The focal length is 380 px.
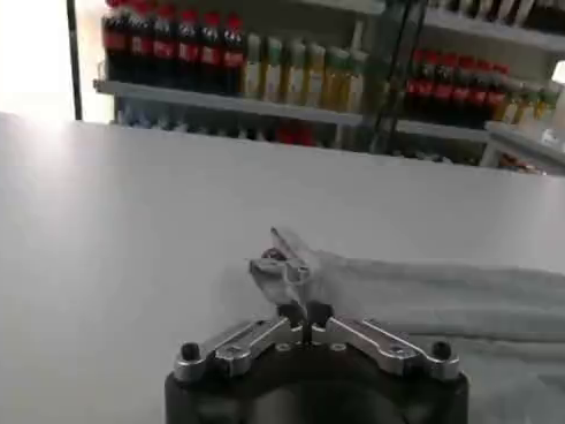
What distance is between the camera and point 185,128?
134.7 centimetres

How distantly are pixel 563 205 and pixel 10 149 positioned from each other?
2.304 feet

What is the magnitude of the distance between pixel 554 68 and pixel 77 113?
199.0 centimetres

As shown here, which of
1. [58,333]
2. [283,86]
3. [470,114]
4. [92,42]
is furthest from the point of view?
[92,42]

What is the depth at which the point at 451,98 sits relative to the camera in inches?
54.46

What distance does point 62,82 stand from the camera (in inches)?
69.44

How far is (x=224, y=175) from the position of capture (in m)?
0.428

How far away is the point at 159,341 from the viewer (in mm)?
197

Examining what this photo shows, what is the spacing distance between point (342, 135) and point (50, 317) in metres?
1.450

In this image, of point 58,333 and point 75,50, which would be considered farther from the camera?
point 75,50

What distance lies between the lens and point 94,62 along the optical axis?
1.695 meters

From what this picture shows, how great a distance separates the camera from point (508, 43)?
1.655 metres

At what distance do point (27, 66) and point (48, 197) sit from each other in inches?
71.63

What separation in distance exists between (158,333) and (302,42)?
1.292 meters

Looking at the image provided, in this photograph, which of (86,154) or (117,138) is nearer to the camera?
(86,154)

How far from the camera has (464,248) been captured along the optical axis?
14.27 inches

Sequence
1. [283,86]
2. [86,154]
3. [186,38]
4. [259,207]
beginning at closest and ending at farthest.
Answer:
[259,207]
[86,154]
[186,38]
[283,86]

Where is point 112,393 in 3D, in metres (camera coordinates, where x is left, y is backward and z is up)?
(0.076, -0.166, -0.080)

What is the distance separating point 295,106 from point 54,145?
0.960 m

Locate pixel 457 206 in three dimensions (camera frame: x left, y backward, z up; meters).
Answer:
(-0.213, -0.461, 0.006)

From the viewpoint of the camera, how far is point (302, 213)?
1.222 feet

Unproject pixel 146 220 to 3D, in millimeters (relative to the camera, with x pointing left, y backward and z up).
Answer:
(112, -312, -7)

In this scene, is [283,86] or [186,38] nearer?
[186,38]
